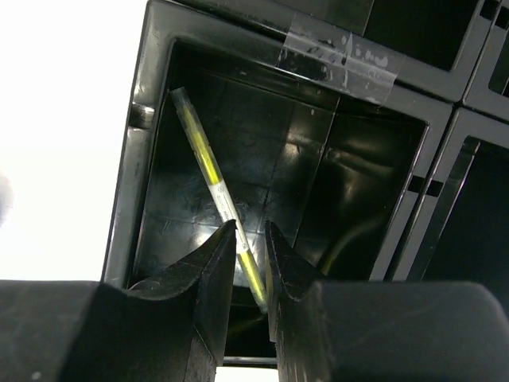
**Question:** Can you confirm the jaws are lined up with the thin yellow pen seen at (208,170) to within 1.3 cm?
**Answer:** No

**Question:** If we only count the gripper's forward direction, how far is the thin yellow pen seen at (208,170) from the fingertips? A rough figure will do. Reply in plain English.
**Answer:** The forward offset of the thin yellow pen seen at (208,170) from the gripper's fingertips along the gripper's pointing direction is 4 cm.

